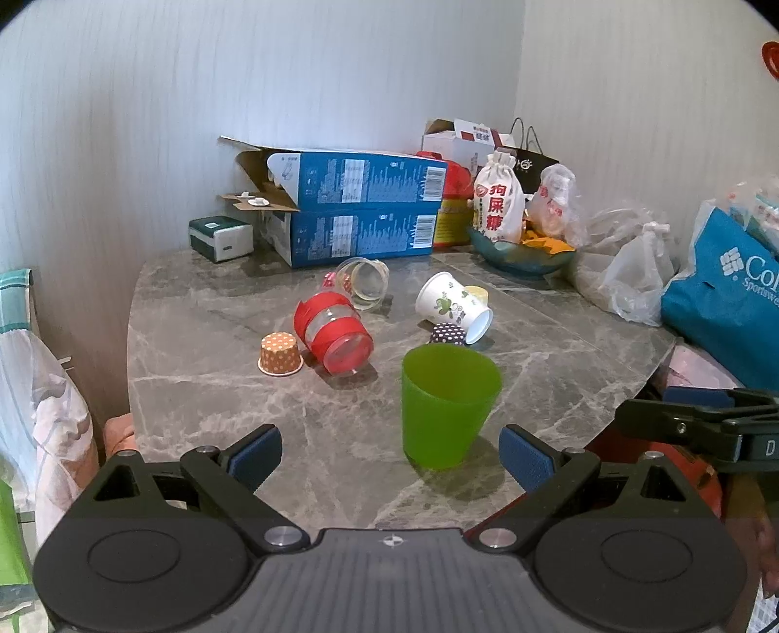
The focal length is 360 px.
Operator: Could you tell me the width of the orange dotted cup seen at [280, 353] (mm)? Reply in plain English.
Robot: The breadth of the orange dotted cup seen at [280, 353] is about 43 millimeters.
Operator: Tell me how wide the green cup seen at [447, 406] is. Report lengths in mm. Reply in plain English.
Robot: To fit around the green cup seen at [447, 406], the fingers should spread 64 millimeters.
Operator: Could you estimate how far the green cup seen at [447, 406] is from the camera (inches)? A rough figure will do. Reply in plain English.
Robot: Seen from the camera, the green cup seen at [447, 406] lies at a depth of 9 inches.
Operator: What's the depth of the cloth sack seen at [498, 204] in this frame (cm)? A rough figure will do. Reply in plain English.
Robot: Measured from the camera, the cloth sack seen at [498, 204] is 65 centimeters away.
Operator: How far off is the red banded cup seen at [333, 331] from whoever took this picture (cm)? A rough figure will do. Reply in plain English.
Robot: The depth of the red banded cup seen at [333, 331] is 35 centimeters.
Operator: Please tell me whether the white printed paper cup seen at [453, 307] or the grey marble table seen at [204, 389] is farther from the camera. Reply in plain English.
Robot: Given the white printed paper cup seen at [453, 307] and the grey marble table seen at [204, 389], the farther one from the lens is the white printed paper cup.
